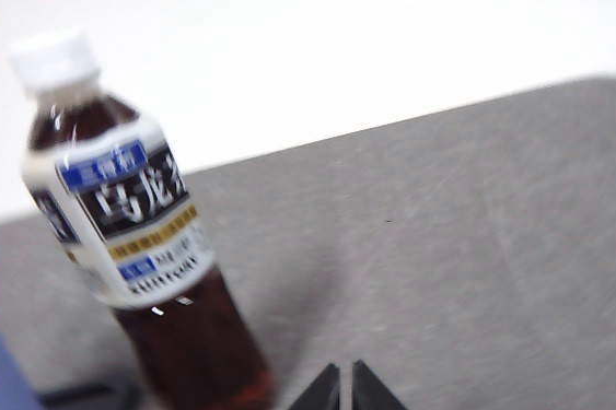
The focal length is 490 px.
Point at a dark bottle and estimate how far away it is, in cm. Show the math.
Location: (102, 177)
Edges: (79, 269), (193, 207)
Span in pixels = √((193 - 79)² + (269 - 207)²) = 130 px
True span ≈ 5.5 cm
Distance from the camera = focal length × true span / span in pixels = 490 × 5.5 / 130 = 20.7 cm
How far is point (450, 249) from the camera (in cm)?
39.9
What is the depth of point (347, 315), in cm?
35.6
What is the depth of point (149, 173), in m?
0.21
